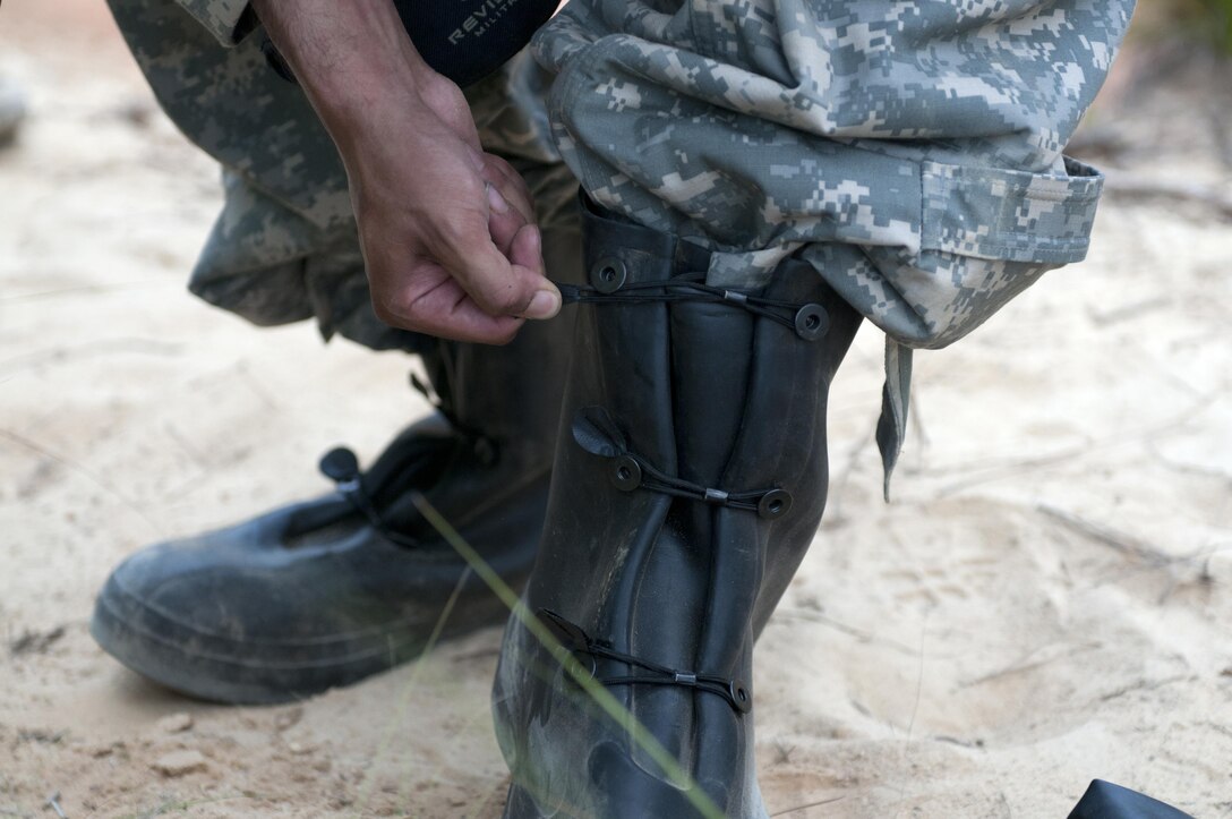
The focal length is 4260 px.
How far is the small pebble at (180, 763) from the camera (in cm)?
234.8
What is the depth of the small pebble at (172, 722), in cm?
240.8
